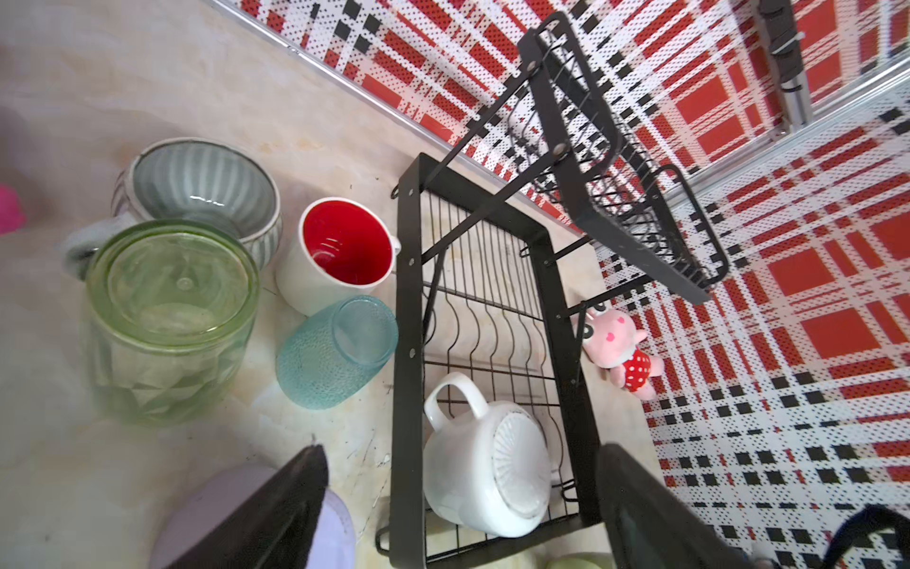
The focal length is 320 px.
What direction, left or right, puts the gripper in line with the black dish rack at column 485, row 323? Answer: Right.
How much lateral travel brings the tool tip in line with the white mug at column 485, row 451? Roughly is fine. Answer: 0.02 m right.
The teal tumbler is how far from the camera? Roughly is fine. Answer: About 0.22 m.
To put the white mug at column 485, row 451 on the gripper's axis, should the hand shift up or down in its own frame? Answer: Down.
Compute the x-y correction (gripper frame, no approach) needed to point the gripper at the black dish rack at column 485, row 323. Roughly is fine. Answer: 0.04 m right / 0.16 m down.
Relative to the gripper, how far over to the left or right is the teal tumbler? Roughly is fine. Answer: 0.08 m left.
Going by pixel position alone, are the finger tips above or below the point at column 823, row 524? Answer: Above.
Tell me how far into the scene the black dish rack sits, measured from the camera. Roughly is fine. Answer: About 0.44 m.
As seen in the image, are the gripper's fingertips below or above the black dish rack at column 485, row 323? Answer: Below.
